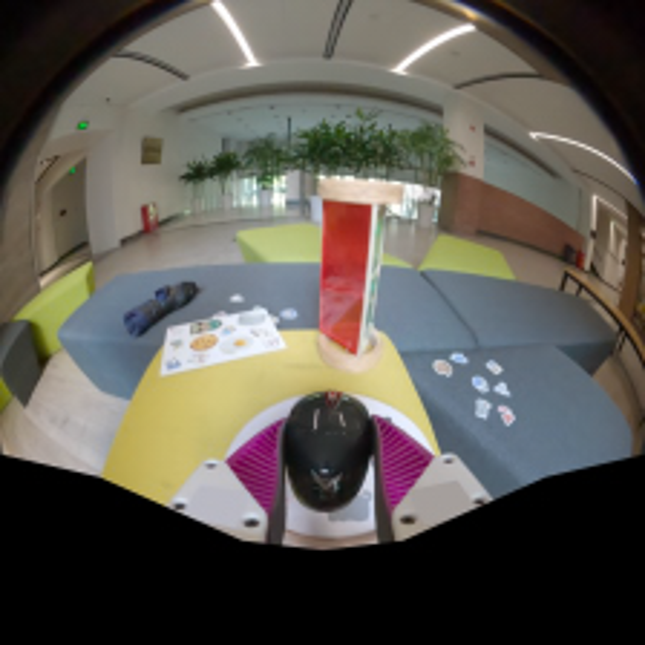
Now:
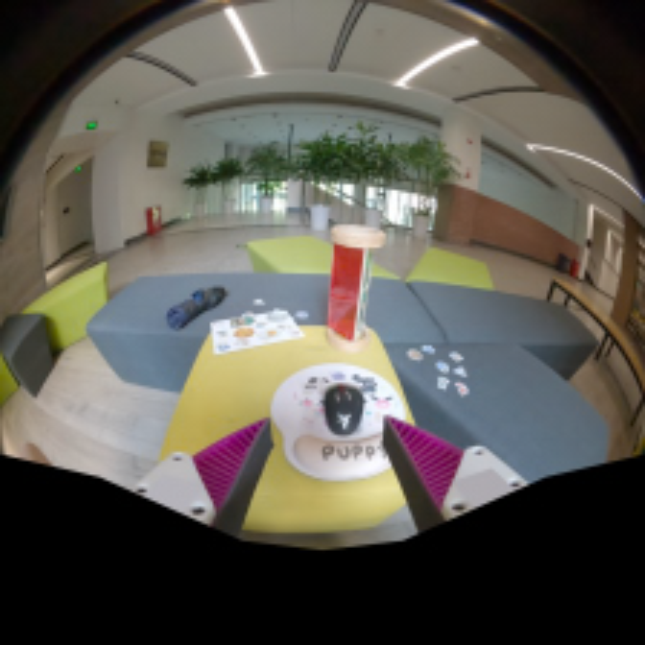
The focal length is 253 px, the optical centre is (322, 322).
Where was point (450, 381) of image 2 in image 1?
[492, 405]
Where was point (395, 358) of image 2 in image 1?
[418, 375]
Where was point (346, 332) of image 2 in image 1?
[348, 341]
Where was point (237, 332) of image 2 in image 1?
[196, 342]
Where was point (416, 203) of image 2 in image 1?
[419, 192]
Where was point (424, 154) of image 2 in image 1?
[427, 140]
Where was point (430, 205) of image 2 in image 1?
[434, 195]
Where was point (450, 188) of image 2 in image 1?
[455, 176]
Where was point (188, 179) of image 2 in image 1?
[185, 175]
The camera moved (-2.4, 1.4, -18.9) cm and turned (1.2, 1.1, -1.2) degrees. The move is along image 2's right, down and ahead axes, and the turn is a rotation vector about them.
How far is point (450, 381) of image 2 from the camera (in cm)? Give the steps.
Same point in image 1: (492, 405)
Lens distortion: too large to triangulate
Depth ≈ 53.1 cm
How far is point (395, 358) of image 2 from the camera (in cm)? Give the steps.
Same point in image 1: (418, 375)
Lens distortion: small
Corrected for the turn = (418, 375) rotated by (-1.2, -1.1, 1.2) degrees = (412, 382)
Parallax in y = 382 − 358 = 24 px
Pixels from centre = 382 − 322 = 60 px
Depth = (focal length × move down − pixels from centre × move ahead) ÷ parallax = (253 × 1.4 − 60 × (-18.9)) ÷ 24 = (354.2 − (-1134)) ÷ 24 = 1488.2 ÷ 24 = 62.0 cm
